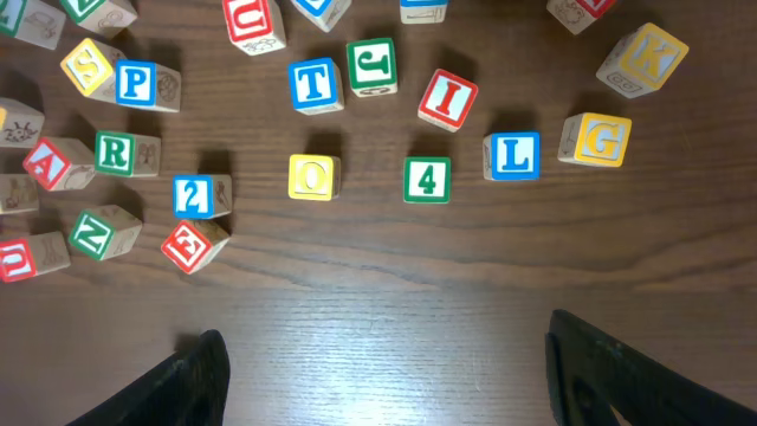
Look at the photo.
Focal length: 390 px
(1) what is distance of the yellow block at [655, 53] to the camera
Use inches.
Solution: 9.1
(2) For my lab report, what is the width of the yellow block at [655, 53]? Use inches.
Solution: 1.2
